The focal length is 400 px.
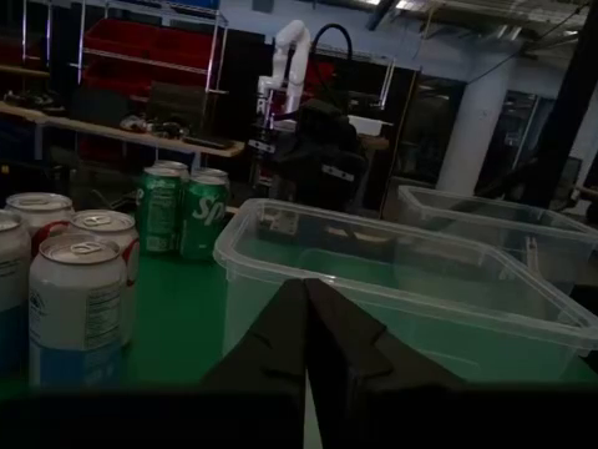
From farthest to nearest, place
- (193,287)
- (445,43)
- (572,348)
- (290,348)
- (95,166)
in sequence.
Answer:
(445,43) → (95,166) → (193,287) → (572,348) → (290,348)

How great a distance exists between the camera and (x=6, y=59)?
334.9 cm

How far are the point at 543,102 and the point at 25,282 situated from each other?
5648 mm

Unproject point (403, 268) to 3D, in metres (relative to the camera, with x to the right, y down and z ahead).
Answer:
(0.107, 0.046, 0.432)

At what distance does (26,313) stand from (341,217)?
0.30 metres

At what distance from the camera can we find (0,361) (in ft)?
0.98

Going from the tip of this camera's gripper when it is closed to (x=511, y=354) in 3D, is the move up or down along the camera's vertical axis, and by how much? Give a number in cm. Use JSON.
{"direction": "down", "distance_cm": 6.3}

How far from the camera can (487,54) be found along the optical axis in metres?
4.71

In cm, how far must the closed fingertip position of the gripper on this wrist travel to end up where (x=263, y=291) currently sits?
16.2

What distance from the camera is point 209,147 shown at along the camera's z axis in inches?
99.19

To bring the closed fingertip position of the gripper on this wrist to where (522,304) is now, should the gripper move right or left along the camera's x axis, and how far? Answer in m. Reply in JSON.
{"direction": "right", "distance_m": 0.177}

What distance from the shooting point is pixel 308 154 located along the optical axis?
22.04 inches

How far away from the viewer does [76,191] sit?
315.0cm

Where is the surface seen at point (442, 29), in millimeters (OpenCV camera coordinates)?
(1581, -2163, 4632)

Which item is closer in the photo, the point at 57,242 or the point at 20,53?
the point at 57,242

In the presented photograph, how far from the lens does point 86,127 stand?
2.46m

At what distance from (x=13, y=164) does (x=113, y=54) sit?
1778mm

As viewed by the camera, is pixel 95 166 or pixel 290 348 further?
pixel 95 166

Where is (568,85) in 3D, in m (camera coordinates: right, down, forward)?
(0.432, -0.224, 0.690)

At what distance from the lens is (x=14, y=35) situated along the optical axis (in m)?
3.46

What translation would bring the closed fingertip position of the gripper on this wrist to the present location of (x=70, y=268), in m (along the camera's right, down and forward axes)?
(-0.155, 0.010, 0.150)

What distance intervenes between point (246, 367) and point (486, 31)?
5.47 metres

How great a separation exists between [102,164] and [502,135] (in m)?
4.37

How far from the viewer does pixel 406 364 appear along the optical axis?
6.3 centimetres

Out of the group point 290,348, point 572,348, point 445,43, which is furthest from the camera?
point 445,43

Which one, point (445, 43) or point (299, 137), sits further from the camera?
point (445, 43)

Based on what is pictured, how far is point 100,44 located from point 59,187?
1876 mm
